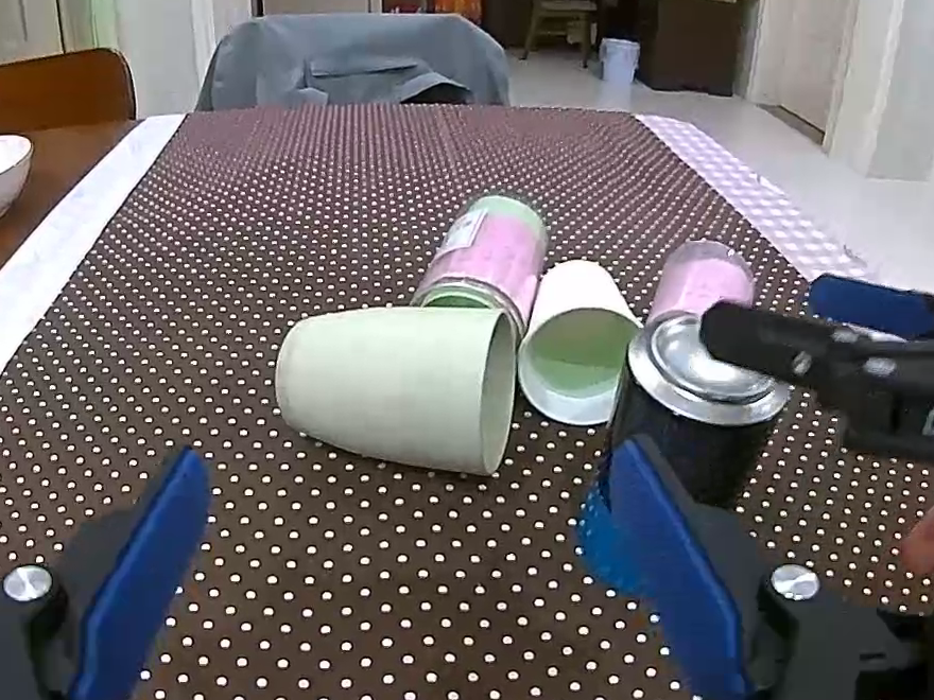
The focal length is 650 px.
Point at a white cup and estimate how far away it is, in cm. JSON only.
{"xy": [415, 386], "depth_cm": 27.9}
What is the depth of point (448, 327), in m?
0.29
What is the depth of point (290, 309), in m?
0.44
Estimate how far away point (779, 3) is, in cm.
333.8
